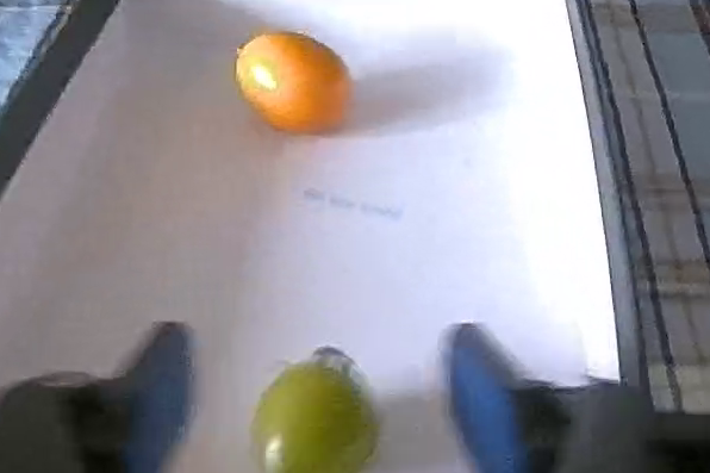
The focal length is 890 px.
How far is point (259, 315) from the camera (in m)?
0.236
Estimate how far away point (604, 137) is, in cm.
23.7
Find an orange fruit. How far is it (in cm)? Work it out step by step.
Position in the image: (293, 80)
Edges: (237, 82), (349, 82)
Apparent size = 349 − 237 = 112 px
Real size ≈ 3.6 cm
Distance = focal length × real size / apparent size = 890 × 3.6 / 112 = 28.6 cm
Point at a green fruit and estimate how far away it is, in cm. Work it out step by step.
Position in the image: (313, 424)
Edges: (254, 440), (369, 402)
Apparent size = √((369 − 254)² + (440 − 402)²) = 121 px
Real size ≈ 2.7 cm
Distance = focal length × real size / apparent size = 890 × 2.7 / 121 = 19.9 cm
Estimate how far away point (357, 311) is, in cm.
23.5
